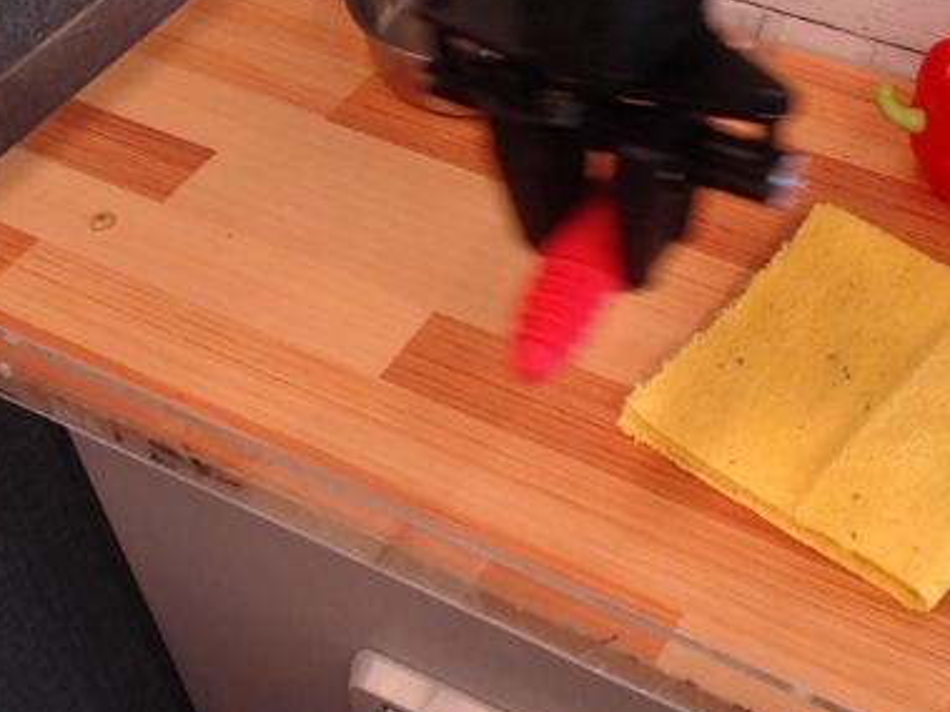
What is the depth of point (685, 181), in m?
0.373
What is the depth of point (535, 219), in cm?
39.6
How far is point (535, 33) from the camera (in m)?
0.355
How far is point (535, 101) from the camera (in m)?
0.376
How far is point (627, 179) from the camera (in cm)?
36.7
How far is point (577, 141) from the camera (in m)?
0.402
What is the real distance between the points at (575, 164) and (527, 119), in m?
0.035
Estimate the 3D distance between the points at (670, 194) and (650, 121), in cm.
1.8
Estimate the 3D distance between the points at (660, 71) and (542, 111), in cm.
3.8
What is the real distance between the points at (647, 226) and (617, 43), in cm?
5.1
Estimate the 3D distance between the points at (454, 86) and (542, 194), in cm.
3.6
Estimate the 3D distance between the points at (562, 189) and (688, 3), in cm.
6.3
